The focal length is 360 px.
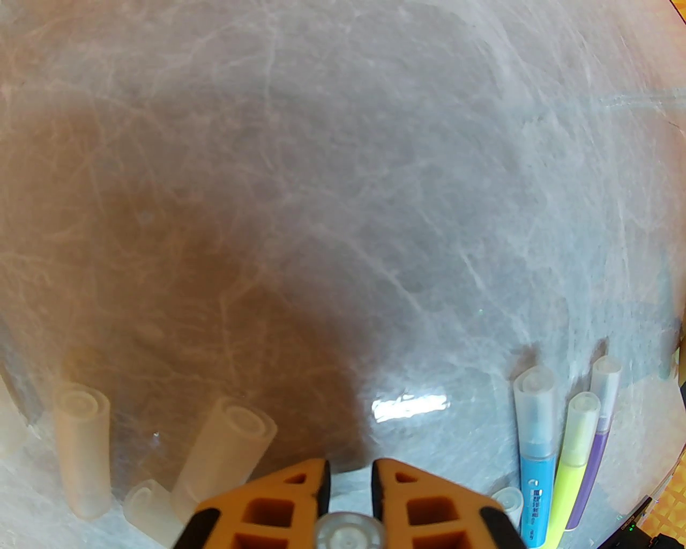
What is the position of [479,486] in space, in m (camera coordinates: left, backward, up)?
(-0.054, -0.117, -0.077)

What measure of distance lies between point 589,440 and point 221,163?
172mm

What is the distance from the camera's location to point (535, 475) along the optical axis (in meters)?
0.112

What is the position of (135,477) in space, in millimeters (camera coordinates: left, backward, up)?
(57, -76, -52)

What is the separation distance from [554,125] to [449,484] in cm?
10.9

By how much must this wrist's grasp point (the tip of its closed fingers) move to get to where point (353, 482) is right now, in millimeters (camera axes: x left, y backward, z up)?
(-9, -4, -12)

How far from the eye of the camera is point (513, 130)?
0.087 meters

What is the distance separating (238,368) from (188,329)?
1.4 cm

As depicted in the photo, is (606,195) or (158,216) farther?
(606,195)

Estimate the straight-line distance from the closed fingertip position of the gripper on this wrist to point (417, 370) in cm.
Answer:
3.5

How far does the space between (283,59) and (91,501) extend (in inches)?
4.92

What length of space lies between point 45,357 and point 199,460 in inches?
1.88

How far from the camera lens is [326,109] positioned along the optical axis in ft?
0.234

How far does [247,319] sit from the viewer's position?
0.252 feet

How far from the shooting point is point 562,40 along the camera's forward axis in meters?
0.086

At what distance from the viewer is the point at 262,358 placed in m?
0.080

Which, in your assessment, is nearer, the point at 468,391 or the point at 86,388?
the point at 86,388

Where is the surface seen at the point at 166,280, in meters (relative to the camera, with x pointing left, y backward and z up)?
(0.037, -0.069, 0.002)

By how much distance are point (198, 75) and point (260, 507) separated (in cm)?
9.5

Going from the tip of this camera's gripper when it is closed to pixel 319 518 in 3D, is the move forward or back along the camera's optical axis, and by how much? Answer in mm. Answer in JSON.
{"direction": "back", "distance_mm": 29}

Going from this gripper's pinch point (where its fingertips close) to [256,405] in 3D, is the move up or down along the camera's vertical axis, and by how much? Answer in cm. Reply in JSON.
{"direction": "up", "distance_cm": 1.8}

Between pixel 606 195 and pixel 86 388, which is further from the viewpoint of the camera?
pixel 606 195

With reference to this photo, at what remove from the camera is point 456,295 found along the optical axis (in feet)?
0.301

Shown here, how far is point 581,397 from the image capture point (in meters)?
0.122

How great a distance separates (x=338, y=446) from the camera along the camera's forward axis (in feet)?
0.299
